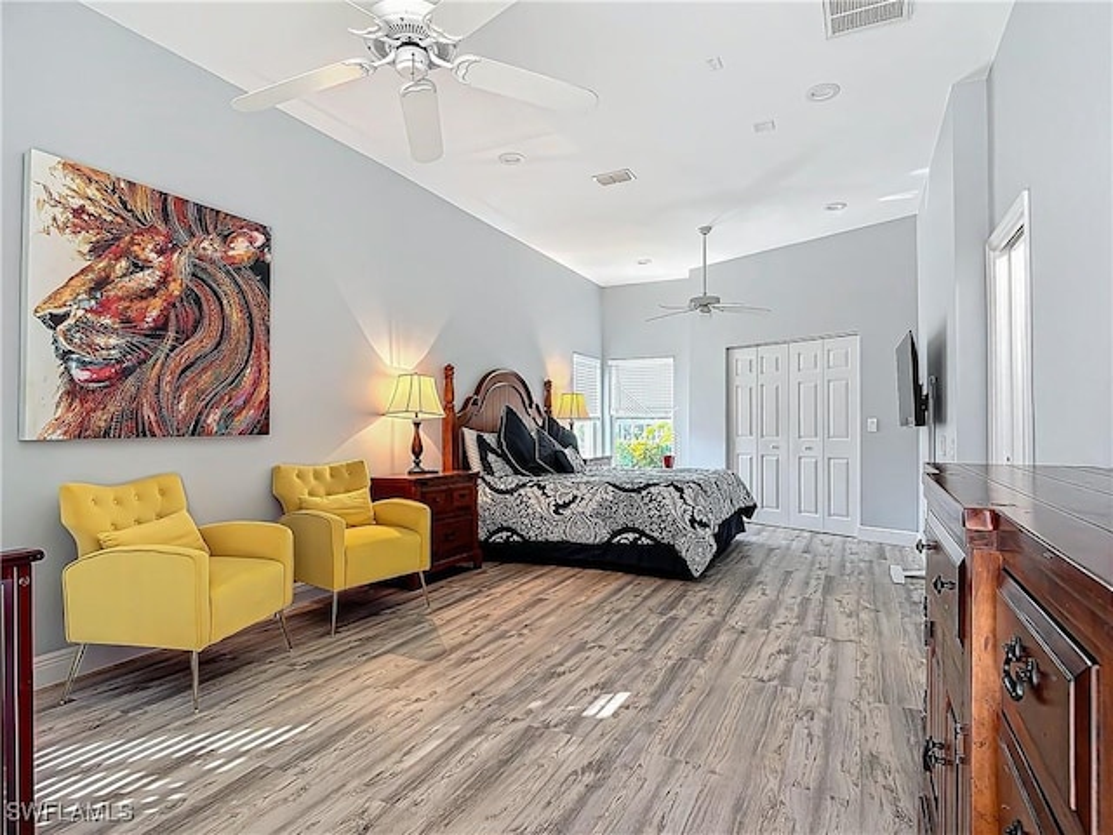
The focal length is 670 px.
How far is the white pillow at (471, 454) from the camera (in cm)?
561.7
